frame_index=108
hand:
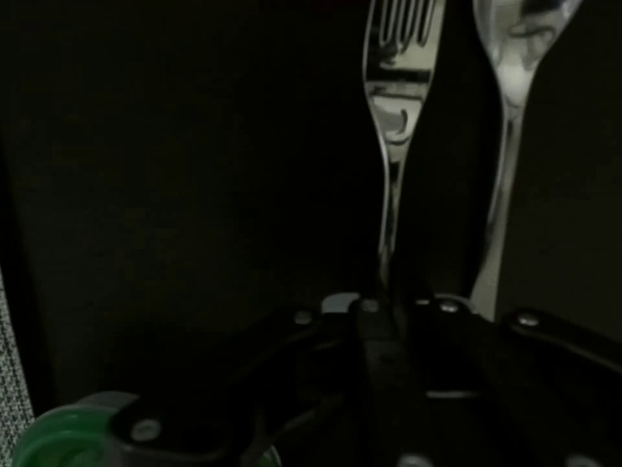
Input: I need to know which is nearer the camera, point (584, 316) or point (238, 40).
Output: point (238, 40)
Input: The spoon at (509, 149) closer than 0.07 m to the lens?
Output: no
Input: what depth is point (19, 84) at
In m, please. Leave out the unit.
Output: 0.146
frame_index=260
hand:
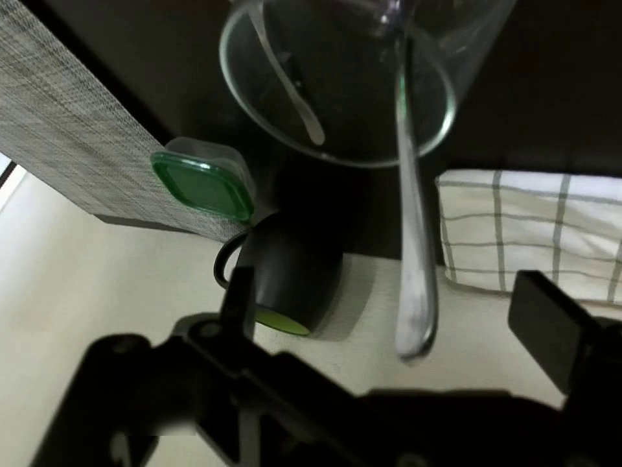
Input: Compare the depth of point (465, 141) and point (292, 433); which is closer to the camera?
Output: point (292, 433)
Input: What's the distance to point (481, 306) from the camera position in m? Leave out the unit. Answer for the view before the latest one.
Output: 0.174
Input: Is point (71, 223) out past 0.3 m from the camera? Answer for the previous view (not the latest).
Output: no
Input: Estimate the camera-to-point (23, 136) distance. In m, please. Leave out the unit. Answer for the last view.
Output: 0.530
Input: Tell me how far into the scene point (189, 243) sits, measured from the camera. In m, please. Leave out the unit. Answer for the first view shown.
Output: 0.165
